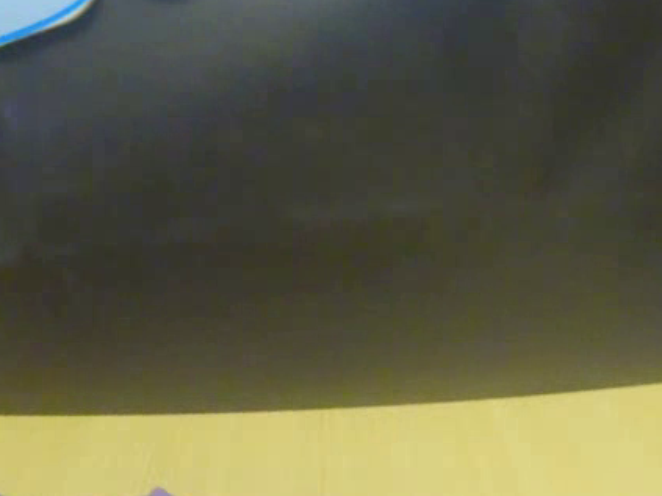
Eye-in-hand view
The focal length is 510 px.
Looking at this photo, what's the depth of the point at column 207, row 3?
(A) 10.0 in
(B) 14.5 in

A

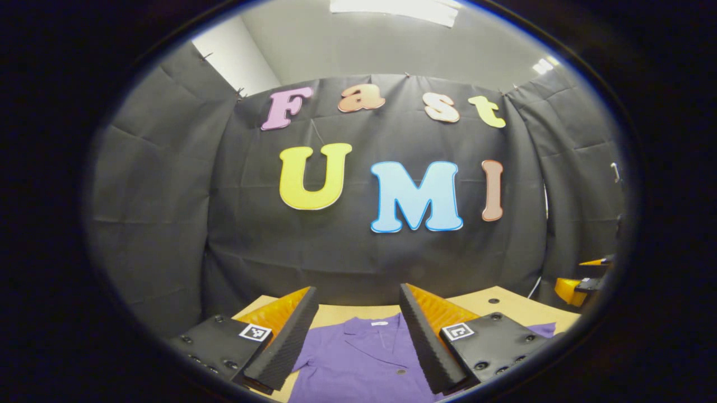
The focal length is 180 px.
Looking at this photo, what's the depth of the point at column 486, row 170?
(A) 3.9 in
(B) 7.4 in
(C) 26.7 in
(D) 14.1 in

C

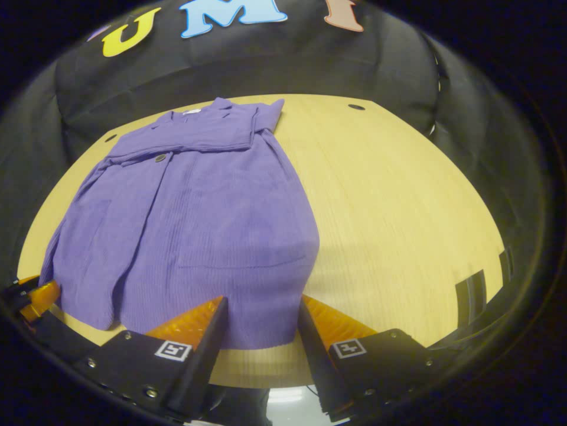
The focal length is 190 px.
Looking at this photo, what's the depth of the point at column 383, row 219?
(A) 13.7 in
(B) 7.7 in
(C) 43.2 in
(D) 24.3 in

B

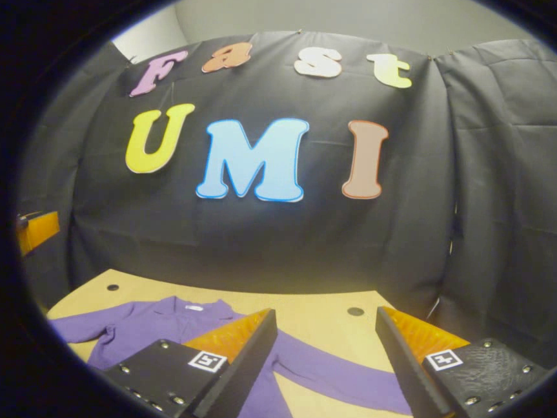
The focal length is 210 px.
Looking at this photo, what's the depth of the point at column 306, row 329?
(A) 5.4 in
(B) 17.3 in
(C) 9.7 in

B

